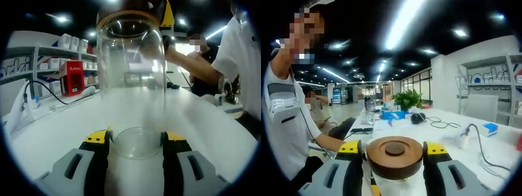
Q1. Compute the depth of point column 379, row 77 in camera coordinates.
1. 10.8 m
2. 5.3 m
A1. 2

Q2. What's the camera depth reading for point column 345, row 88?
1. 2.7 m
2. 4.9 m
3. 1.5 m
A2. 2

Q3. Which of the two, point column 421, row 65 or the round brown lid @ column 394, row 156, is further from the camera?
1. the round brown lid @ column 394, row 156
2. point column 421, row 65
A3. 2

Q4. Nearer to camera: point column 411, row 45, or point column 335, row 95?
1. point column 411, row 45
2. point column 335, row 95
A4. 1

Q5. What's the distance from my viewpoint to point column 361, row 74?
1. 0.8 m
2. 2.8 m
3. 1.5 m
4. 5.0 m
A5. 4

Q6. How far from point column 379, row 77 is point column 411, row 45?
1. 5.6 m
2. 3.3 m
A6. 2

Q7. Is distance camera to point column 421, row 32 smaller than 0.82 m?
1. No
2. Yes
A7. 1

